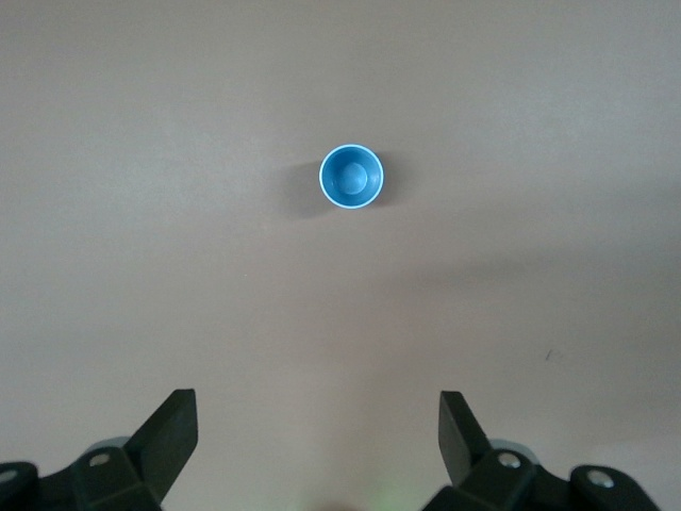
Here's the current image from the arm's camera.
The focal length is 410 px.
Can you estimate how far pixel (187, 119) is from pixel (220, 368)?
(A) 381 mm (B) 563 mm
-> A
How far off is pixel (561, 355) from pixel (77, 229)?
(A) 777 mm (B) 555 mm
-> A
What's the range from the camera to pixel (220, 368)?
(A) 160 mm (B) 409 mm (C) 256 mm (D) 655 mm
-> D
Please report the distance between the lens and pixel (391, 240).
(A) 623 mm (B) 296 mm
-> A
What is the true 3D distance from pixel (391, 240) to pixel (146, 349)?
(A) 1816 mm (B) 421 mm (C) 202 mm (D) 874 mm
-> B
